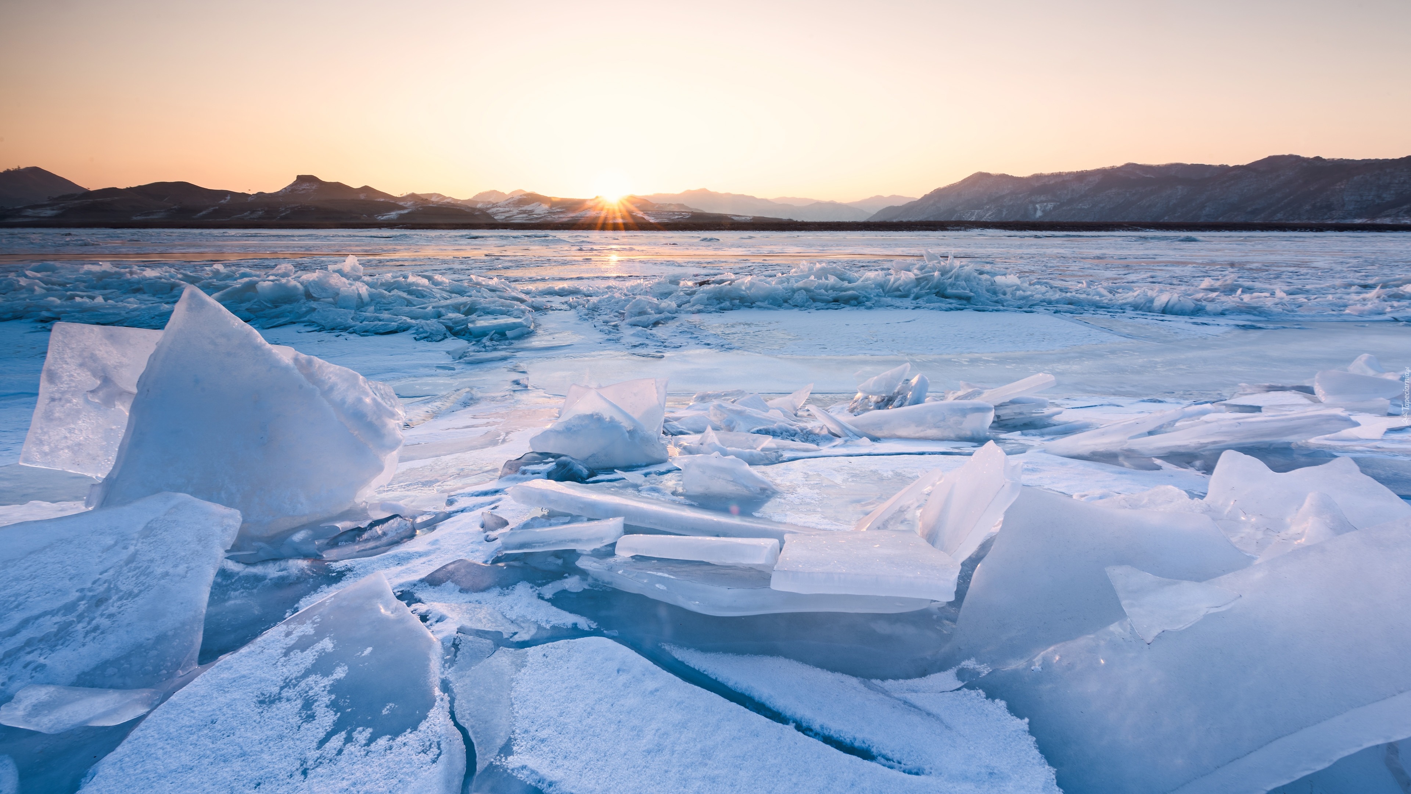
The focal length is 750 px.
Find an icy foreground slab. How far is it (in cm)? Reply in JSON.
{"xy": [893, 721], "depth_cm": 117.1}
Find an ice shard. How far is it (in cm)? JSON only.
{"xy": [305, 710], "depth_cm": 116.3}
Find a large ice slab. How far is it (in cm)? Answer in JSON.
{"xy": [662, 735], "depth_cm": 113.2}
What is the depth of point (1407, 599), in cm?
107.1
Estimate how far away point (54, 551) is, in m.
1.32
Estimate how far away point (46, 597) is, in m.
1.25
